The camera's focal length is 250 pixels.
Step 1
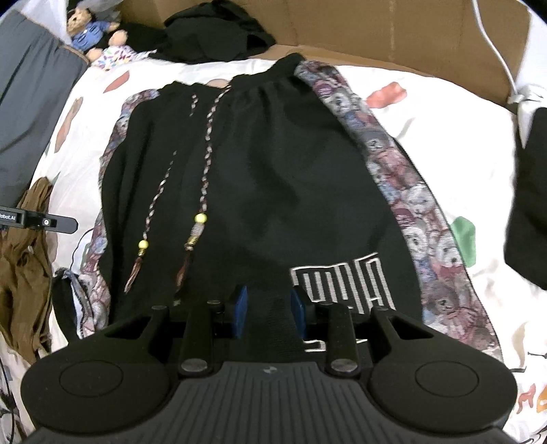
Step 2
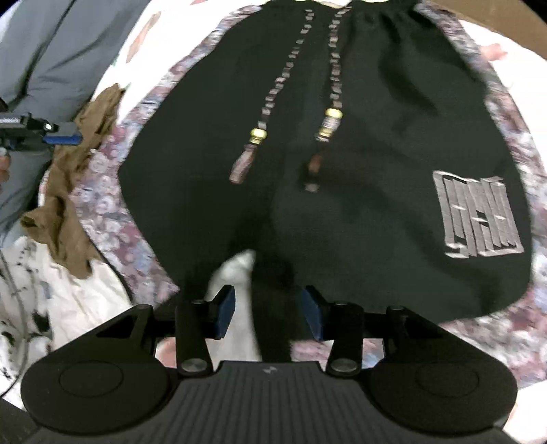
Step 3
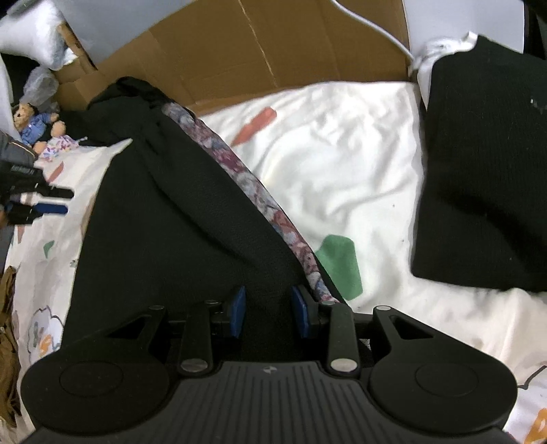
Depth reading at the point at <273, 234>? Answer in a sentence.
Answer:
The depth of the point at <273, 234> is 0.186 m.
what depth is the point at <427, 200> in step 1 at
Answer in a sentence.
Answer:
From where the picture was taken, the point at <427, 200> in step 1 is about 0.221 m away.
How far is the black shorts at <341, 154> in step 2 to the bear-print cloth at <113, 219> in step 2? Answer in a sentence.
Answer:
The vector from the black shorts at <341, 154> in step 2 to the bear-print cloth at <113, 219> in step 2 has a length of 0.323 m.
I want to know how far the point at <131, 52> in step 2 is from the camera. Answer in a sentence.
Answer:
The range from the camera to the point at <131, 52> in step 2 is 0.462 m.
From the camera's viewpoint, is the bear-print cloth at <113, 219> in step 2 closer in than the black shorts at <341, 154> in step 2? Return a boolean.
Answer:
false
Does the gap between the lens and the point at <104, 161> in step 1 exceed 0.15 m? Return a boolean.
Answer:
true
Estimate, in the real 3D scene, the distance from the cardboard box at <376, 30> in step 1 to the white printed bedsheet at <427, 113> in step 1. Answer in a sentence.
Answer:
The 3D distance between the cardboard box at <376, 30> in step 1 and the white printed bedsheet at <427, 113> in step 1 comes to 0.203 m.
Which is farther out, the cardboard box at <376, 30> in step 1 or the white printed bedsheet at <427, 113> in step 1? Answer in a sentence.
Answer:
In terms of distance to the camera, between the cardboard box at <376, 30> in step 1 and the white printed bedsheet at <427, 113> in step 1 the larger belongs to the cardboard box.
